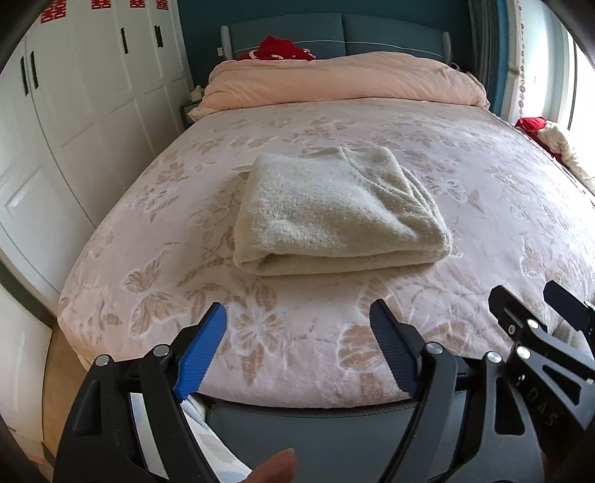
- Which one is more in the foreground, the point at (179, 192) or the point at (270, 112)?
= point at (179, 192)
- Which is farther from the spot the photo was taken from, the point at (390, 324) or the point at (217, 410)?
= point at (217, 410)
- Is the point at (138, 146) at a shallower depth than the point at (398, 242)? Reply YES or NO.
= NO.
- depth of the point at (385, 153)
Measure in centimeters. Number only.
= 32.6
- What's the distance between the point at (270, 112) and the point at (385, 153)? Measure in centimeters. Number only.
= 62.8
